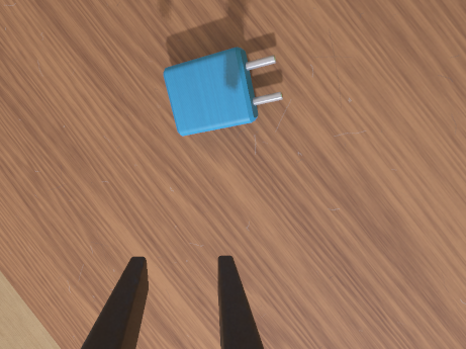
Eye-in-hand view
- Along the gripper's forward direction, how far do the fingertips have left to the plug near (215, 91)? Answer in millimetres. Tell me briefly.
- Approx. 71 mm.
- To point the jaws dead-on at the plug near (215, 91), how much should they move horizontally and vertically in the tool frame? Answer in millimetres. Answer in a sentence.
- Translate 15 mm right and 64 mm up.
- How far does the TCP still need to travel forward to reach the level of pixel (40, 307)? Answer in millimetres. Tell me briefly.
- Something like 134 mm.
